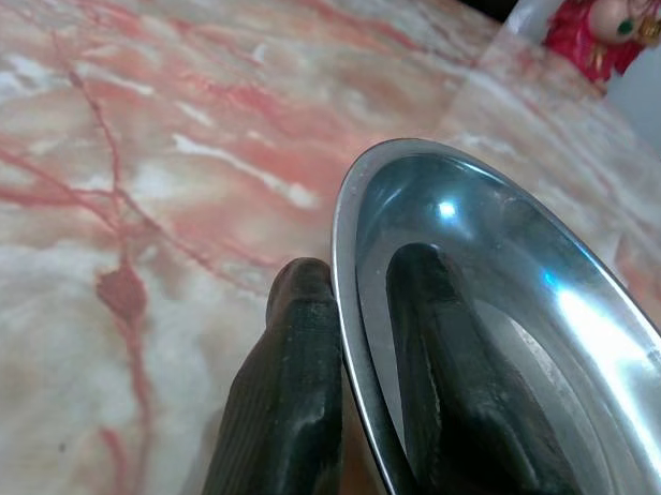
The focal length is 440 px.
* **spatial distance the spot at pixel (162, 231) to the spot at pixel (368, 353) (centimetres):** 11.6
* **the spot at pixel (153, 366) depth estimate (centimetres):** 13.2
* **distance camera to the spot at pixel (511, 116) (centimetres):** 43.6
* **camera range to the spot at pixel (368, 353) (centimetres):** 8.3
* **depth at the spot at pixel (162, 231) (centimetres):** 17.0
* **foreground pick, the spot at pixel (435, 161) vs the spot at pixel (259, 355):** spot at pixel (259, 355)
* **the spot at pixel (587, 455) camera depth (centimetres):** 15.8
